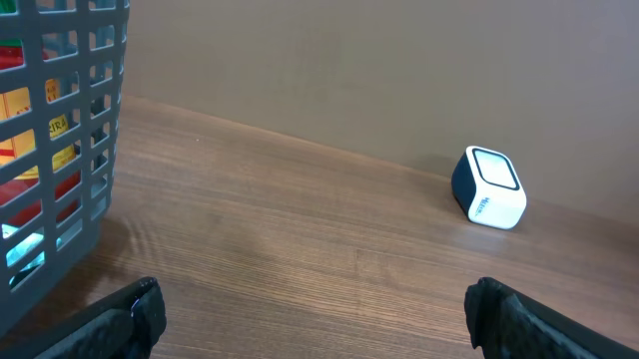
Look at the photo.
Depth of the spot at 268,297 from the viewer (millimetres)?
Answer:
The camera is 303 millimetres from the spot at 268,297.
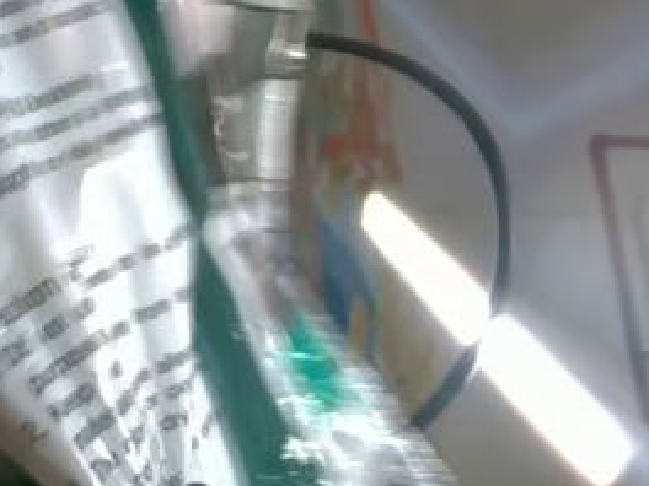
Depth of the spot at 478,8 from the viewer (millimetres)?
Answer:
The camera is 3088 millimetres from the spot at 478,8.
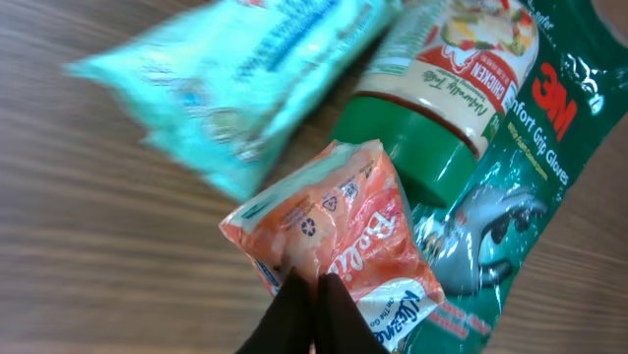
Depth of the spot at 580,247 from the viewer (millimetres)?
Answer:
The camera is 295 millimetres from the spot at 580,247.
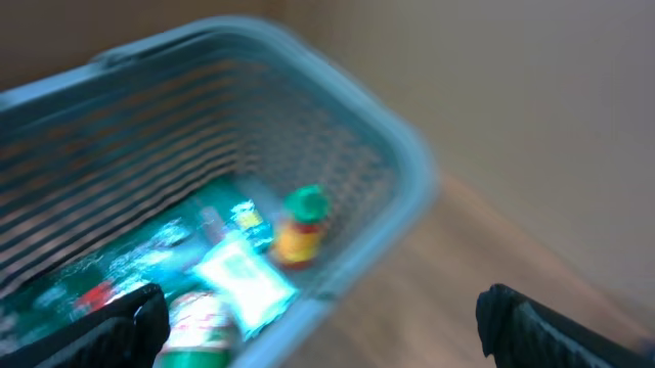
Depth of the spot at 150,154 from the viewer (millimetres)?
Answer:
The camera is 402 millimetres from the spot at 150,154.
